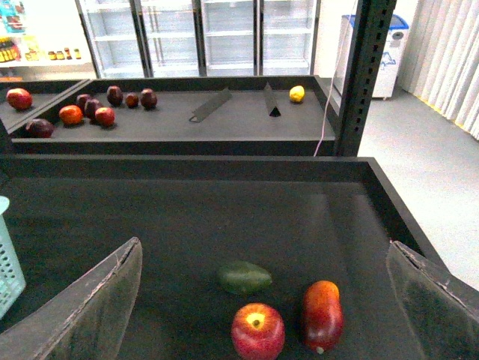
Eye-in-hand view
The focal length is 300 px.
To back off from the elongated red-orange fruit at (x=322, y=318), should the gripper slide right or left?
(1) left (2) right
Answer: 1
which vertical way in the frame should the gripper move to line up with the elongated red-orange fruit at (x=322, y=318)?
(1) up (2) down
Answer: 2
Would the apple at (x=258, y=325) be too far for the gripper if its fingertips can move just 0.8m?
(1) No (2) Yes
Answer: 1
